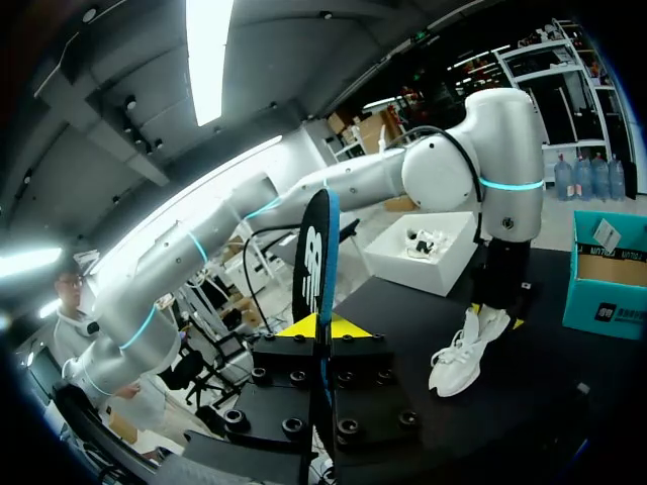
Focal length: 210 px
Q: does the camera sit more than 4 metres from the spot at pixel x=205, y=388
Write 1 for yes and 0 for no.
A: 0
Q: does the camera sit more than 0.15 metres from the spot at pixel x=465, y=328
Write 1 for yes and 0 for no.
A: 1
Q: does the camera sit more than 3.1 metres from the spot at pixel x=207, y=184
Write 1 for yes and 0 for no.
A: 1
Q: does the camera sit more than 1 metre from the spot at pixel x=423, y=279
Write 1 for yes and 0 for no.
A: 0
